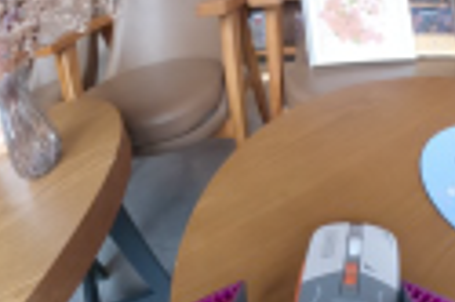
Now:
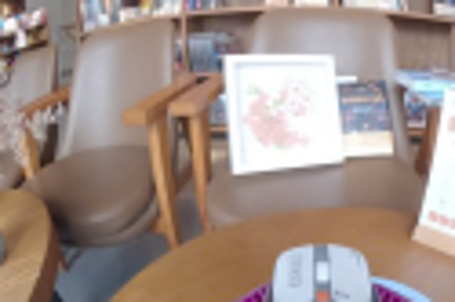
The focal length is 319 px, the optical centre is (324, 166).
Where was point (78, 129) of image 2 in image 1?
[125, 49]
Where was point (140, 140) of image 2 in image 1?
[197, 51]
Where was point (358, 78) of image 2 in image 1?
out of view
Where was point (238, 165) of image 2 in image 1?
[317, 57]
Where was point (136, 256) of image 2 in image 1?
[189, 175]
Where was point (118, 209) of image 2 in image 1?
[188, 106]
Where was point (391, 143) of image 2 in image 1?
out of view
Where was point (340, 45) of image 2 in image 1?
out of view
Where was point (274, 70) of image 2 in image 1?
out of view
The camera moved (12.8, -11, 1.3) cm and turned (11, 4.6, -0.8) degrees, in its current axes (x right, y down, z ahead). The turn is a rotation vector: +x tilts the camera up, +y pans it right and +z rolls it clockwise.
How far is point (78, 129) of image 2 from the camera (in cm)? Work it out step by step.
Match in image 1: (125, 49)
Lens distortion: too large to triangulate
Depth by eye: about 86.6 cm
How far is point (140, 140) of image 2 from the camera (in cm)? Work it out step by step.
Match in image 1: (197, 51)
Lens distortion: too large to triangulate
Depth by eye: about 90.9 cm
